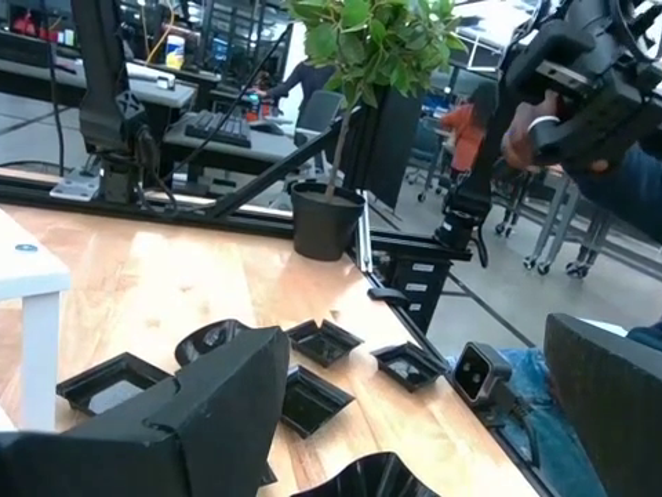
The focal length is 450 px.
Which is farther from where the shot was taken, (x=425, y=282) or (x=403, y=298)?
(x=425, y=282)

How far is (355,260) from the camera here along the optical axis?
2.447 feet

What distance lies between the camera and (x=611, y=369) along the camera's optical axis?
0.08 meters

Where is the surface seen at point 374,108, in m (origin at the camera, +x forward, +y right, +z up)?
(0.670, 0.067, 0.211)

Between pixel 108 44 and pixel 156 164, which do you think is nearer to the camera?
pixel 108 44

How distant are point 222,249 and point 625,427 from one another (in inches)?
24.55

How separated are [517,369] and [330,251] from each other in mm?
353

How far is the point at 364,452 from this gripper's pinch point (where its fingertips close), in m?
0.27

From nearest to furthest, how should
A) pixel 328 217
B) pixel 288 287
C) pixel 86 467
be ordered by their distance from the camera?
pixel 86 467 → pixel 288 287 → pixel 328 217

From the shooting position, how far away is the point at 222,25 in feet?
10.27

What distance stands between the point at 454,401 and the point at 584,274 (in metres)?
3.64

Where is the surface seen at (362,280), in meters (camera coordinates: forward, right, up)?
(0.666, 0.048, -0.048)

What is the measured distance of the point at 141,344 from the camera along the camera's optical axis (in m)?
0.41

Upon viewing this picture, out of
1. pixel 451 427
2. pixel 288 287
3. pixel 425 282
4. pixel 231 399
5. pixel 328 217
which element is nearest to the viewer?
pixel 231 399

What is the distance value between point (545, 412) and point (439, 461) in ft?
0.42

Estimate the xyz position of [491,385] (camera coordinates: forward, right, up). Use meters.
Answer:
(0.397, 0.148, -0.127)

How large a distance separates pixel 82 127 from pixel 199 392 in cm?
68.5

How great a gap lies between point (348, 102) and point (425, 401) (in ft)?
1.36

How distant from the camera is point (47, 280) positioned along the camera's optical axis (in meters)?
0.22

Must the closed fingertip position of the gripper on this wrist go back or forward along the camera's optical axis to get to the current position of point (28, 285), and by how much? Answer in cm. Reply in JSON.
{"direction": "forward", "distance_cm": 10.5}

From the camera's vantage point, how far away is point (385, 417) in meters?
0.38

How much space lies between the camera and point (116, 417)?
0.06m

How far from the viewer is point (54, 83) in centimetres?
100.1

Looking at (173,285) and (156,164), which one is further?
(156,164)

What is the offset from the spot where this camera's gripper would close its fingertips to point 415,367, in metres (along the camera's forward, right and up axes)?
(0.335, 0.066, -0.100)

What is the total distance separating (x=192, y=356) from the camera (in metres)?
0.38

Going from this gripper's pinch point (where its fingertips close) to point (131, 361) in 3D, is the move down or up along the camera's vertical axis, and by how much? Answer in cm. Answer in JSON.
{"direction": "down", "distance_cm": 6.7}
